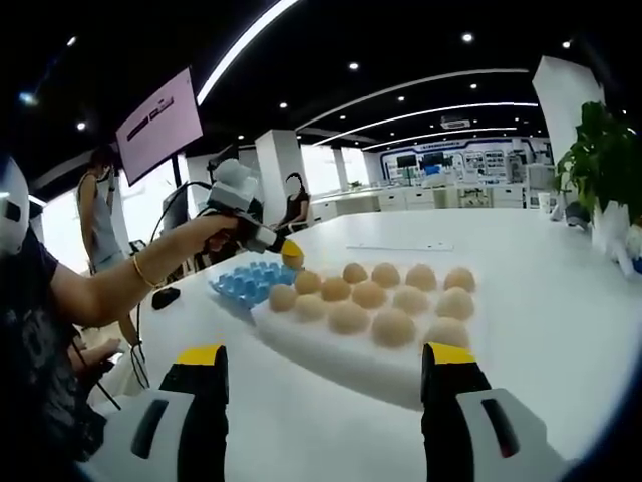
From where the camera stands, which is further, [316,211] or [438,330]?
[316,211]

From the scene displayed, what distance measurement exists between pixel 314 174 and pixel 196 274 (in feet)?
16.56

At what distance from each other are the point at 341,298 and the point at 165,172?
4.83 meters

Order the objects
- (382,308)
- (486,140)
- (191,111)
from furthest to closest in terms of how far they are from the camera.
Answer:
1. (486,140)
2. (191,111)
3. (382,308)

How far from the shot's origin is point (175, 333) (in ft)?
0.99

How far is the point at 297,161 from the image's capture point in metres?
4.63

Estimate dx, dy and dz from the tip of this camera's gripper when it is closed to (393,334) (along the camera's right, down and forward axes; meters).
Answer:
(0.051, 0.022, 0.045)

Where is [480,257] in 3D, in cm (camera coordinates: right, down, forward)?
(32.7, 1.8, 35.5)

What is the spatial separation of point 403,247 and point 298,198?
89.71 inches

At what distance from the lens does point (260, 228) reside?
309 millimetres

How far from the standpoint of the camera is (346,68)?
2.47 m

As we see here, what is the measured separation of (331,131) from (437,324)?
6.09 meters

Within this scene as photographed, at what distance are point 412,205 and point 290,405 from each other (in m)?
2.83

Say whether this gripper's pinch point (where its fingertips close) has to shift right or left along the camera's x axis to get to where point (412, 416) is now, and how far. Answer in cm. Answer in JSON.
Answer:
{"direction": "right", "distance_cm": 6.1}

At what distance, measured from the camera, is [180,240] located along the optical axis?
0.25 meters

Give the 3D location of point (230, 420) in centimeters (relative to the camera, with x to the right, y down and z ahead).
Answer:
(-9.1, 16.6, 13.9)

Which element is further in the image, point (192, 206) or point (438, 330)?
point (192, 206)

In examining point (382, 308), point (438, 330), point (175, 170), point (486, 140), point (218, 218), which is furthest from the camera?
point (486, 140)

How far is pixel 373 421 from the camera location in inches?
5.03

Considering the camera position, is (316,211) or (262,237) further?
(316,211)

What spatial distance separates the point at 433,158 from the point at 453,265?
18.284ft

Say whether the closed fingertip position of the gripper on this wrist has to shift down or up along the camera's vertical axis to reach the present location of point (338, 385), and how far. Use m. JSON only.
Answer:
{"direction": "down", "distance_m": 0.078}

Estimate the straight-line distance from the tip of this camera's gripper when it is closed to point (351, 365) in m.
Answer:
0.07

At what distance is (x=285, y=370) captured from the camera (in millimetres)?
208

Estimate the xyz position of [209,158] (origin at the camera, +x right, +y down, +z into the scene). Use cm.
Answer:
(-277.6, -218.2, 423.2)

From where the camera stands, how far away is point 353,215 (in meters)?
1.24

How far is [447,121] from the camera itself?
4627 mm
